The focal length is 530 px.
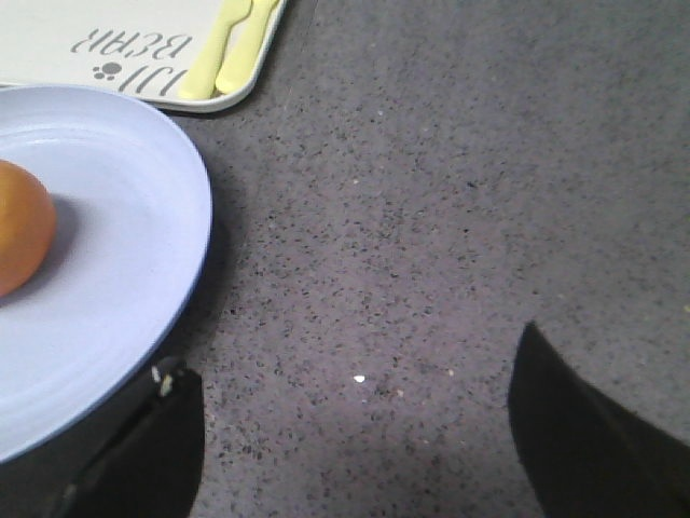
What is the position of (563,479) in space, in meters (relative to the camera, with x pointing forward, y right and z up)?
(0.091, 0.038, -0.040)

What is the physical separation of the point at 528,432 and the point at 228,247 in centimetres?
21.0

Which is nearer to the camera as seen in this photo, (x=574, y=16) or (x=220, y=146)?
(x=220, y=146)

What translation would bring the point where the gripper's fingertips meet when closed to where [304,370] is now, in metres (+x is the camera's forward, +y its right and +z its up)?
(0.129, -0.020, -0.025)

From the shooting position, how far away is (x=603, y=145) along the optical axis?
0.320m

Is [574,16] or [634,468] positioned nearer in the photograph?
[634,468]

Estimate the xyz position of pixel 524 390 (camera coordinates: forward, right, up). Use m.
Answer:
(0.106, 0.036, -0.028)

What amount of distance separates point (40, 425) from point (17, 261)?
7.8 cm

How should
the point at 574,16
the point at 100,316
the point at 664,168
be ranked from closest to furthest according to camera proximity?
the point at 100,316, the point at 664,168, the point at 574,16

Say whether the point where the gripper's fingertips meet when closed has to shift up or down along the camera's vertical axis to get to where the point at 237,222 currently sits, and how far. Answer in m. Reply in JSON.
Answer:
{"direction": "up", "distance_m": 0.045}

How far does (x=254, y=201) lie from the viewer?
304mm

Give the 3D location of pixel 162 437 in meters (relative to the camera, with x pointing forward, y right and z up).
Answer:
(0.095, -0.032, -0.034)

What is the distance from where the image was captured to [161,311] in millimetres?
250

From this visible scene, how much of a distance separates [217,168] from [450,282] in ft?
0.502

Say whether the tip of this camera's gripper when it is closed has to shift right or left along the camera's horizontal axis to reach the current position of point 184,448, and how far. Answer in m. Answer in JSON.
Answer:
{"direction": "left", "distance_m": 0.034}

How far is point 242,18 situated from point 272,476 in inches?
12.47

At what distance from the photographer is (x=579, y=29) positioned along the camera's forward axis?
0.386 m

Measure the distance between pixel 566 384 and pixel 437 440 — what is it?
0.145m

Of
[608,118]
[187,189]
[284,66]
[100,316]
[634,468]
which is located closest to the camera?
[634,468]

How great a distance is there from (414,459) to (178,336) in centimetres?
12.4

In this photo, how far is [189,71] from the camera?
14.13 inches

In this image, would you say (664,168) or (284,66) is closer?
(664,168)

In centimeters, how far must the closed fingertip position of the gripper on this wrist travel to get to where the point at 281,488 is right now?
12.4

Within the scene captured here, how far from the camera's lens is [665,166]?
1.014 ft

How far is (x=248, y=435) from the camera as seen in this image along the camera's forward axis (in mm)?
230

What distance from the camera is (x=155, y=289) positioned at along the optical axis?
264 mm

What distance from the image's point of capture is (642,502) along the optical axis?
6.7 cm
